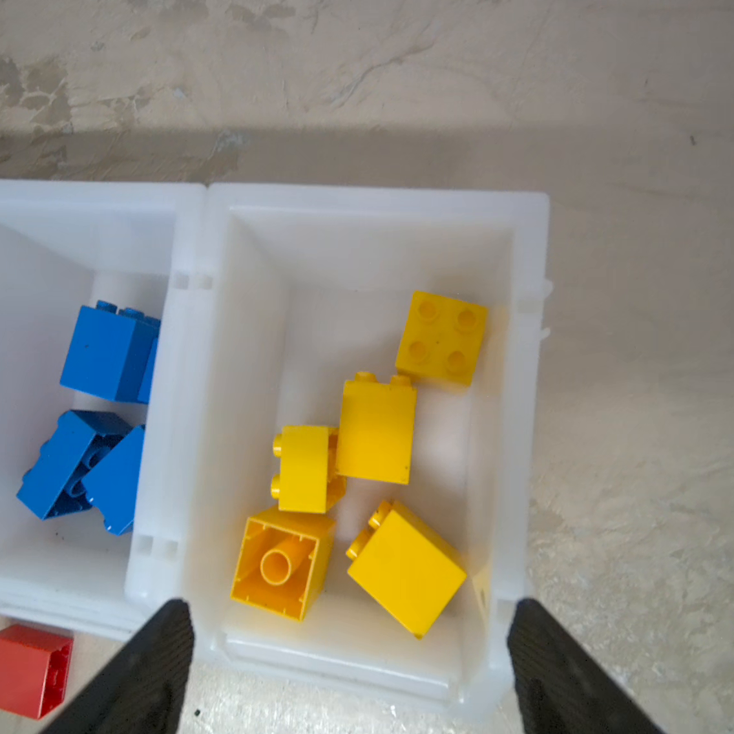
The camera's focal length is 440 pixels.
Q: If the square yellow brick @ <442, 337> were packed so it is in the same image column as the blue brick @ <89, 434>, would that mean pushing it right?
A: no
Q: Suppose the picture is reflected across a vertical line. Would the blue brick @ <89, 434> then sit to the left or right of the square yellow brick @ <442, 337>?
A: right
